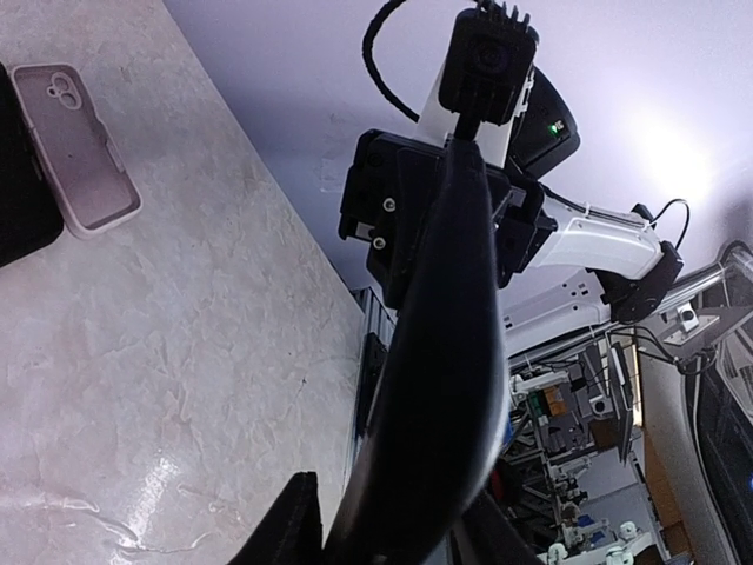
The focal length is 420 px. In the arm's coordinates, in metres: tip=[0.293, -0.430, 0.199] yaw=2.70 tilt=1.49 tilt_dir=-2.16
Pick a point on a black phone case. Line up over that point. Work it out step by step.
Black phone case: at (30, 214)
Spot straight below the gripper: (65, 527)
Offset right in the picture ≈ -0.124 m
Offset up in the picture ≈ 0.136 m
Picture right, in the arm's axes = (cos(yaw), sin(yaw)) = (cos(2.70), sin(2.70)) = (-0.904, 0.427)
Picture up, in the arm's axes = (-sin(yaw), cos(yaw)) = (-0.427, -0.904)
Move = offset right × picture right + offset up × picture up = -0.124 × (-0.904, 0.427) + 0.136 × (-0.427, -0.904) = (0.054, -0.176) m
Goal = tip + move = (0.293, -0.430) + (0.054, -0.176) = (0.347, -0.606) m
Distance to move = √(0.054² + (-0.176)²) = 0.184 m
Lined up already (within 0.02 m)? 0.184 ≥ 0.02, so no
